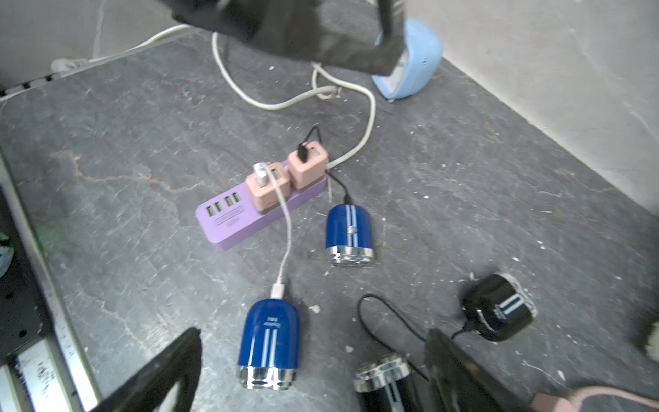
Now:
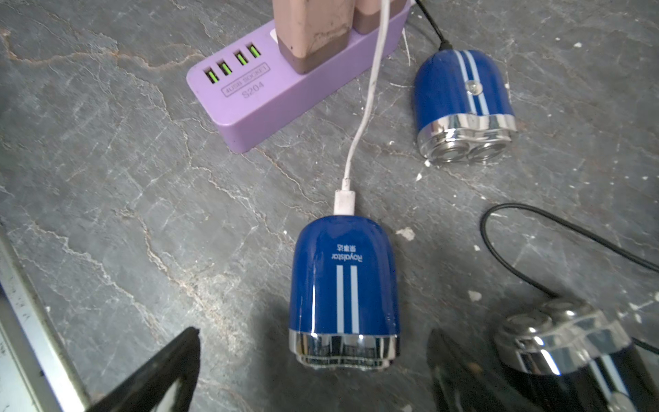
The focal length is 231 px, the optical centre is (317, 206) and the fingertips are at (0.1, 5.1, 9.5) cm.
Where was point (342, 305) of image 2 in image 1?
[266, 351]
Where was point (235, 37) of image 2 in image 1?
[226, 176]
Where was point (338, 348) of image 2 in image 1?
[260, 375]
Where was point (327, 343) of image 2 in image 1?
[255, 372]
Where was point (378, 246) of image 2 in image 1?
[291, 318]
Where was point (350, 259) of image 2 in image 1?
[273, 325]
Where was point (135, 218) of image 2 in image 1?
[150, 291]
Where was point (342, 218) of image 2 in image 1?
[274, 301]
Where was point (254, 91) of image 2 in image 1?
[233, 222]
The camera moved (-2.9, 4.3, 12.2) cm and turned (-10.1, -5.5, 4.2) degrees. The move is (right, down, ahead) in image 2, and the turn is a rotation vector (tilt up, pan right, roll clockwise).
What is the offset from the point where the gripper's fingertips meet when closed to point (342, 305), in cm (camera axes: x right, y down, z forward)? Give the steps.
Same point in image 1: (266, 351)
Lens distortion: small
Without the rotation = (266, 351) rotated by (10.1, 5.5, -4.2) degrees = (300, 300)
Parallax in x = 300 - 342 = -42 px
Pixels from centre = 300 - 317 = -17 px
Depth = (focal length × move right - pixels from centre × move ahead) / parallax = (231 × (-2.9) - (-17) × 12.2) / (-42) = (-669.9 - (-207.4)) / (-42) = -462.5 / (-42) = 11.0 cm
Right of the camera ≈ 1.2 cm
Down from the camera ≈ 4.4 cm
From the fingertips = (right, down, depth) - fingertips = (1.2, 4.4, 11.0) - (0.1, 5.1, 9.5) = (1.1, -0.7, 1.5) cm
Between the fingers? no
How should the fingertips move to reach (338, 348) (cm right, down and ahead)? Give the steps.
Same point in image 1: (260, 375)
Lens distortion: small
Without the rotation = (260, 375) rotated by (10.1, 5.5, -4.2) degrees = (297, 320)
Parallax in x = 297 - 338 = -41 px
Pixels from centre = 297 - 317 = -20 px
Depth = (focal length × move right - pixels from centre × move ahead) / parallax = (231 × (-2.9) - (-20) × 12.2) / (-41) = (-669.9 - (-244)) / (-41) = -425.9 / (-41) = 10.4 cm
Right of the camera ≈ 1.0 cm
Down from the camera ≈ 6.0 cm
From the fingertips = (right, down, depth) - fingertips = (1.0, 6.0, 10.4) - (0.1, 5.1, 9.5) = (0.9, 0.9, 0.9) cm
Between the fingers? maybe
